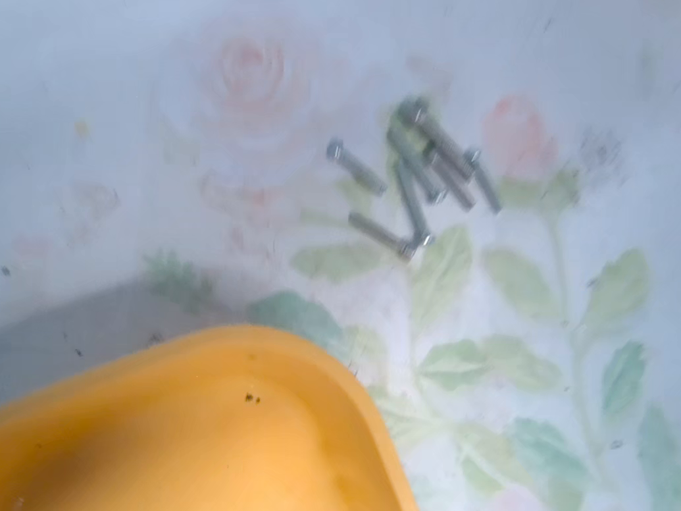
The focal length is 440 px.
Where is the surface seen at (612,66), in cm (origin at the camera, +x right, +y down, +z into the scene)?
(15.6, -10.0, 29.2)

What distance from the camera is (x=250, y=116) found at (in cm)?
22.5

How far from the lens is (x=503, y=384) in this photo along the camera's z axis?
0.729ft

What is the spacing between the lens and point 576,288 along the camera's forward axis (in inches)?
9.71

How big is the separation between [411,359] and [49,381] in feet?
0.531

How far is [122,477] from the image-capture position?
0.543ft

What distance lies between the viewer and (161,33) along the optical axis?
0.225m

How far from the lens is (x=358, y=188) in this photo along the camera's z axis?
230 mm

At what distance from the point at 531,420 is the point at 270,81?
204 millimetres

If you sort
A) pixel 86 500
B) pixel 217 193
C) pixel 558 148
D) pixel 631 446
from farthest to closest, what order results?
pixel 558 148
pixel 631 446
pixel 217 193
pixel 86 500

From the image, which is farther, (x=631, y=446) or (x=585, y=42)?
(x=585, y=42)

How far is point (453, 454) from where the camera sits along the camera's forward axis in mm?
206

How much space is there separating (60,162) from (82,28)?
6.6 centimetres

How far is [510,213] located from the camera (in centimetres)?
24.8

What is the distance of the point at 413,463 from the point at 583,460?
8.9 centimetres

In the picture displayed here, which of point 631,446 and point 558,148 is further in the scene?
point 558,148

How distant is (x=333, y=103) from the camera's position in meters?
0.239

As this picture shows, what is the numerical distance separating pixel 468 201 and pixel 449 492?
0.135 meters

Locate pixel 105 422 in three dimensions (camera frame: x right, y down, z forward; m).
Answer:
(-0.098, 0.065, 0.168)

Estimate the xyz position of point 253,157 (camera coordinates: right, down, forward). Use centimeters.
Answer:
(-4.4, -4.3, 22.0)

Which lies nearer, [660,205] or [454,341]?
[454,341]

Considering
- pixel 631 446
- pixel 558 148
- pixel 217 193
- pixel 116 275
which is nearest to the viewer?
pixel 116 275

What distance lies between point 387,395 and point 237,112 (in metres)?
0.148
